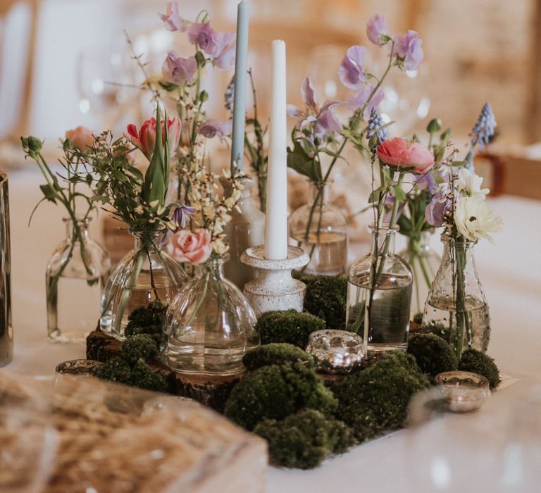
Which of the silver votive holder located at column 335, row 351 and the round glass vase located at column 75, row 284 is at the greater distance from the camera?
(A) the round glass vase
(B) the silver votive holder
A
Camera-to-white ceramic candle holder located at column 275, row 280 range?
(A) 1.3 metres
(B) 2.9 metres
A
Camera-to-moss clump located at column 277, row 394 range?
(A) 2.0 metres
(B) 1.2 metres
B
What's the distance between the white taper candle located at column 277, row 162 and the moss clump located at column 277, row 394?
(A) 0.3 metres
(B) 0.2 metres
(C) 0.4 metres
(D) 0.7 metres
A
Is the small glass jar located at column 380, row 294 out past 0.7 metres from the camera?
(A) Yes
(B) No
A
